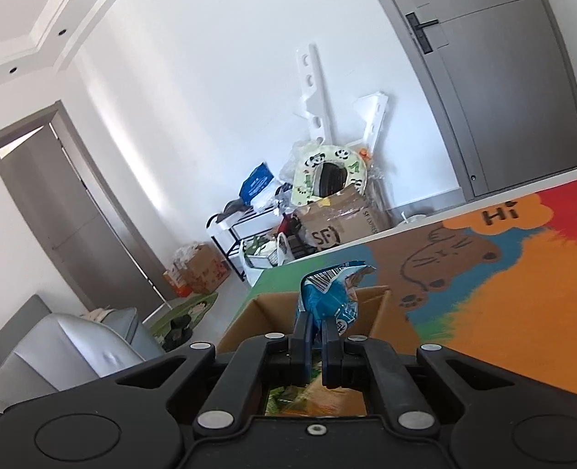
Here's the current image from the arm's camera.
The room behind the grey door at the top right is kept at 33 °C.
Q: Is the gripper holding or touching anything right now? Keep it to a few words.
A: Yes, a blue and white packet
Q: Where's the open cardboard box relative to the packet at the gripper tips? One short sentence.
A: The open cardboard box is below the packet.
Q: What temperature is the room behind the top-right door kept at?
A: 33 °C
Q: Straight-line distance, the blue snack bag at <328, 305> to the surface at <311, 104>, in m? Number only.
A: 1.75
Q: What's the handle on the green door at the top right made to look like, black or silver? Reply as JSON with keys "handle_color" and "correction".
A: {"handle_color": "black", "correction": "the door is grey, not green"}
